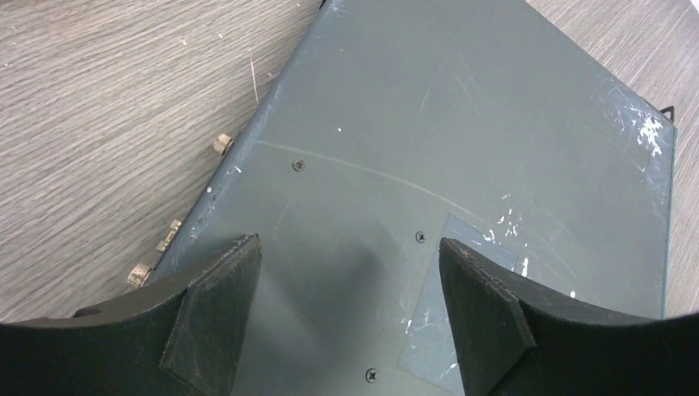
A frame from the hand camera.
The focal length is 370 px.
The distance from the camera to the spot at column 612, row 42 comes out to 37.4 cm.
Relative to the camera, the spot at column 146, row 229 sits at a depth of 17.9 cm.
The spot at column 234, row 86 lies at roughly 21.3 cm from the camera.
